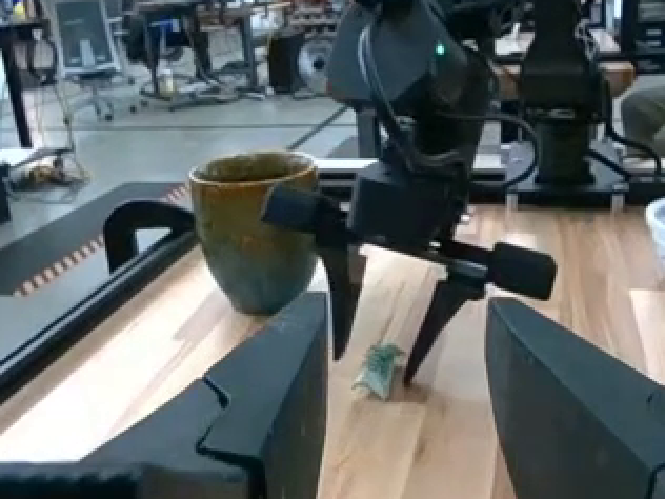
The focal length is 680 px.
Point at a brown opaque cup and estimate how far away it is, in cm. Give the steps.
Pixel: (257, 253)
Opposite edges: (253, 154), (253, 314)
Size in pixels = 314 - 154 = 160 px
Actual size: about 13.2 cm
Distance from the camera = focal length * actual size / size in pixels = 680 * 13.2 / 160 = 56.1 cm
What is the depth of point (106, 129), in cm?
507.7
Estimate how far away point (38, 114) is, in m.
5.184
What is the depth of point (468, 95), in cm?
40.8
